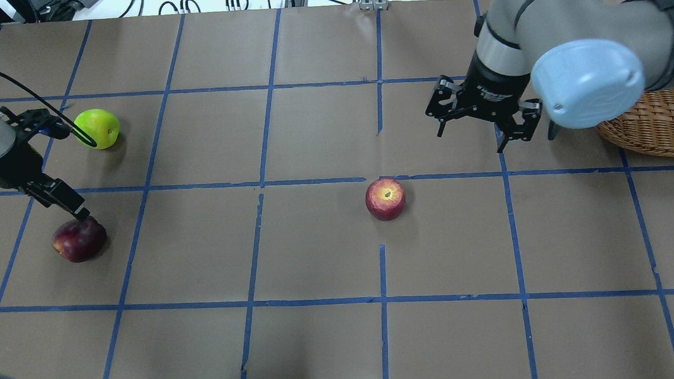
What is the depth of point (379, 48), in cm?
102.1
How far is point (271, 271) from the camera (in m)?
0.817
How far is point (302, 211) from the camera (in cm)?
86.6
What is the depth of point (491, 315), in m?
0.766
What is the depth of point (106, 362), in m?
0.767
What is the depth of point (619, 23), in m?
0.352
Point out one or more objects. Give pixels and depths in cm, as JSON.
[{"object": "black usb hub", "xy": [60, 0], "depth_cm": 122.9}]
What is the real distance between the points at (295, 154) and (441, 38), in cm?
44.2
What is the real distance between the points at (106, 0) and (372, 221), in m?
1.038
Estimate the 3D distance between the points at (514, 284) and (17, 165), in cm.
82.1
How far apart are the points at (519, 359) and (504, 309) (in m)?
0.083
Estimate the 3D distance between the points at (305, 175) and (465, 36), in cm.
49.3
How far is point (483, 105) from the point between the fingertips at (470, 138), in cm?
12.4
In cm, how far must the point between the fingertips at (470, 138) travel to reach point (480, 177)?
21.9
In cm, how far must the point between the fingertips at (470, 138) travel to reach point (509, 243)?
25.5
